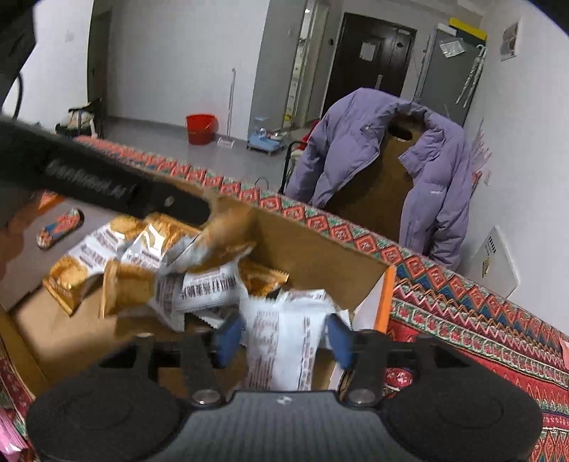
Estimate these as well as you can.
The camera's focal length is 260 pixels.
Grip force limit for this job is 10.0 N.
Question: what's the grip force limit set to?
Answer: 10.0 N

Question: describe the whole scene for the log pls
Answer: An open cardboard box holding crinkly silver, white and brown packets sits on a red patterned cloth, with dark gripper parts blurred in the foreground. Behind it, a purple jacket hangs over a chair. Further back are a red bucket on a grey floor, pale walls and a dark door.

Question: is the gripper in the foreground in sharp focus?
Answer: No, it's blurry.

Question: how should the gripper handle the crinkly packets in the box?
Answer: Close slowly with light force, since the thin packaging can crush or slip.

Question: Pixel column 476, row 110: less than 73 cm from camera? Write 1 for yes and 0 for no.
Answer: 0

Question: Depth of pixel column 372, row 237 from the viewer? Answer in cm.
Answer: 34.9 cm

